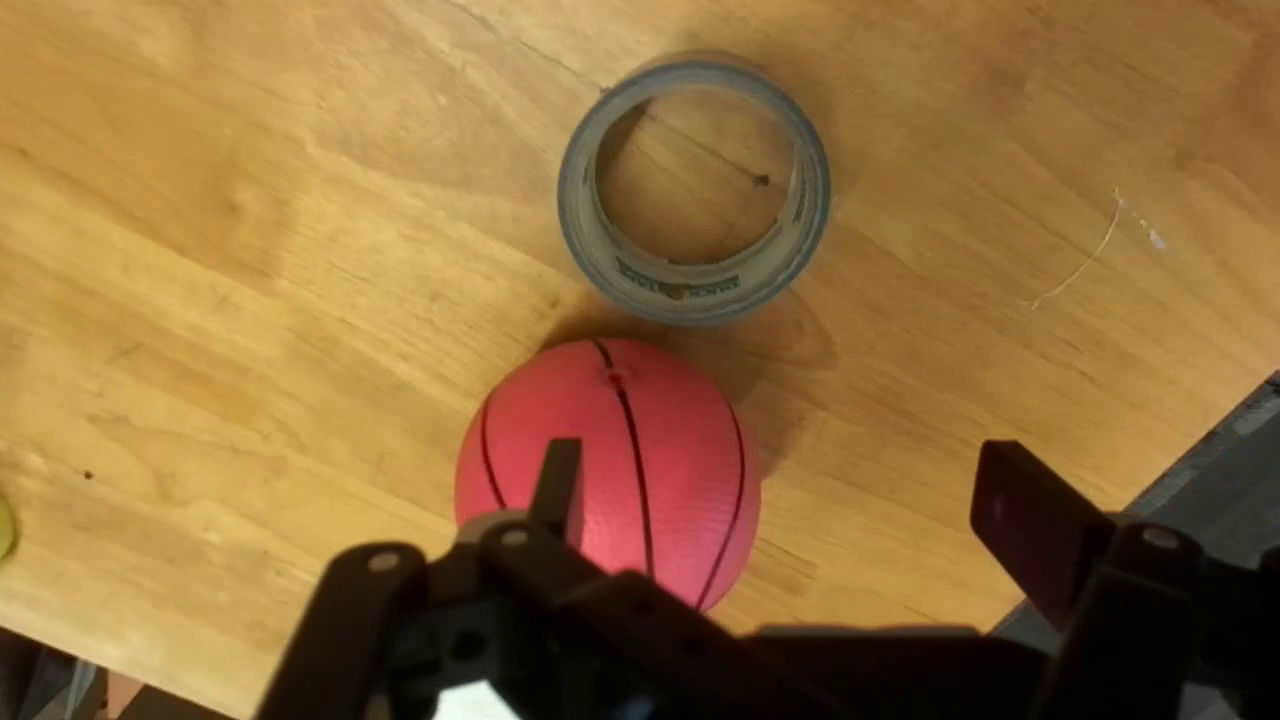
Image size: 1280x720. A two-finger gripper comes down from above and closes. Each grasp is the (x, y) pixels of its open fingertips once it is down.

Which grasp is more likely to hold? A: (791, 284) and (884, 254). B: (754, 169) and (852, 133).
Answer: B

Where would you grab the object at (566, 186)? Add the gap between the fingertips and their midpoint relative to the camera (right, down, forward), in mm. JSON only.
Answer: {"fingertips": [[544, 177], [628, 181]], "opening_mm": 32, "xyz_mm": [-22, -70, 278]}

